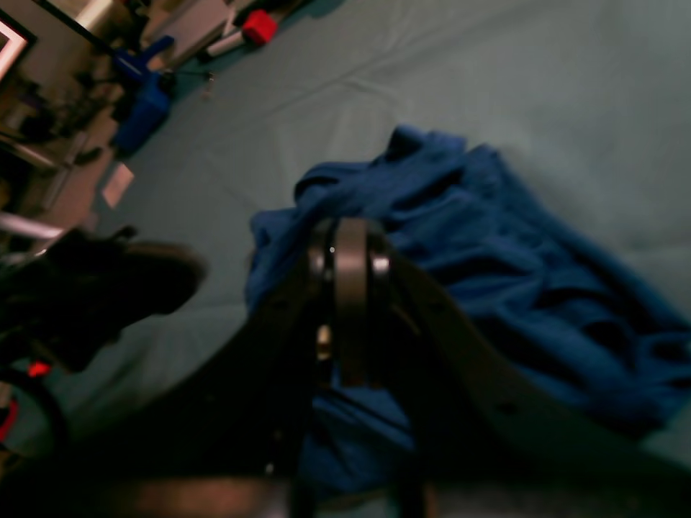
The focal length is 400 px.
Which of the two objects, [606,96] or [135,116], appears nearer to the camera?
[606,96]

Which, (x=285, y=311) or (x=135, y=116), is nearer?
(x=285, y=311)

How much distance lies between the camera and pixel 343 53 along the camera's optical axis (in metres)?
0.409

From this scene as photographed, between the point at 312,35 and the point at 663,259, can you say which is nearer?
the point at 663,259

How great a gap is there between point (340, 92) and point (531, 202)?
0.241 meters

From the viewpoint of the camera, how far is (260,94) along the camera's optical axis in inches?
18.85

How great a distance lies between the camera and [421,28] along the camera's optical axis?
0.356 metres

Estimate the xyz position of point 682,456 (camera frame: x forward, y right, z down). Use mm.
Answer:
(155, 138, 81)

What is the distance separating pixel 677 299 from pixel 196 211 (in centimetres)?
44.2

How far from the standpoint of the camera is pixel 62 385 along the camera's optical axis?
0.501m

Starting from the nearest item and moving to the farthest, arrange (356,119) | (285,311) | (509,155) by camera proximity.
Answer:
(285,311) → (509,155) → (356,119)

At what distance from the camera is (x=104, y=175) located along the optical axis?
27.89 inches

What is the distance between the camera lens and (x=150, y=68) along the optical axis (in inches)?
29.06

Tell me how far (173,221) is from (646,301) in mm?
474

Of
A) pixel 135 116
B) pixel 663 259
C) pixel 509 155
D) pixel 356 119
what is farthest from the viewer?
pixel 135 116

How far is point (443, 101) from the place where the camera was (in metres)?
0.306

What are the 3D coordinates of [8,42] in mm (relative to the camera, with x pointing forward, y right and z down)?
(710, -595, -383)

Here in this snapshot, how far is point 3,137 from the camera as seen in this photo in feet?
3.184

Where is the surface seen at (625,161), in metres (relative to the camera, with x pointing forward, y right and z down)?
(0.212, 0.155, -0.054)

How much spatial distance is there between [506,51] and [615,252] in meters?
0.178

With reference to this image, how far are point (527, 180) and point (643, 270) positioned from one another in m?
0.083

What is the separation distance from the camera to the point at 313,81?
42.1 cm

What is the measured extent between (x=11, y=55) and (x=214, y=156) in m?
0.554
